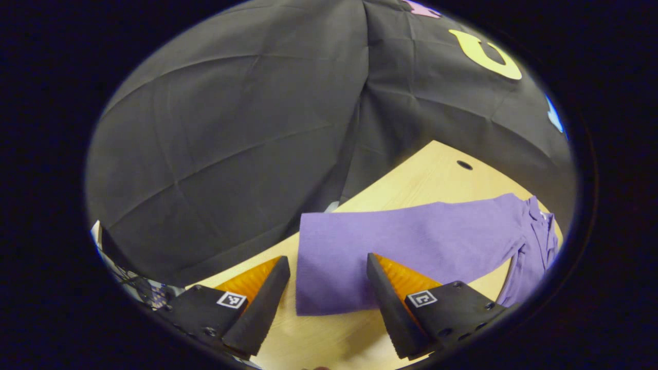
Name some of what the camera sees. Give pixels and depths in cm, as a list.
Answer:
- table (442, 169): 32.6 cm

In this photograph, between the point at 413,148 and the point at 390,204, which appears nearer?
the point at 390,204

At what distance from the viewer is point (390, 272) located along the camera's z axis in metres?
0.107

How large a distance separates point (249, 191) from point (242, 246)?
0.348m

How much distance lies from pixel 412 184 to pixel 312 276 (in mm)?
238

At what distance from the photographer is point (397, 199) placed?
0.238 meters

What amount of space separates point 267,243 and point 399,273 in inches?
34.23

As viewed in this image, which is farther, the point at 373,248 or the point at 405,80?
the point at 405,80

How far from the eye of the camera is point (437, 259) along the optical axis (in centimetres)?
14.5

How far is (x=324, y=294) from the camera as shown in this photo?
0.121 metres

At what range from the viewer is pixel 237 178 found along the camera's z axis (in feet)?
1.793

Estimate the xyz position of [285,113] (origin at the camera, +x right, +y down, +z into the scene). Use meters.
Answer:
(-0.166, -0.327, 0.558)

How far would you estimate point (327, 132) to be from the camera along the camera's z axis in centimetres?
76.6

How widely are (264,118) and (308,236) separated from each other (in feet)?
1.715

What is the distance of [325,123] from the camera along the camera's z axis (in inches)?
28.55

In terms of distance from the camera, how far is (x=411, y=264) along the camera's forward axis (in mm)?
145

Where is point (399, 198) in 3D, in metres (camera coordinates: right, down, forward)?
(0.111, 0.017, 0.240)

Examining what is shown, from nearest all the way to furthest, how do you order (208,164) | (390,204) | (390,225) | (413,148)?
(390,225), (390,204), (208,164), (413,148)
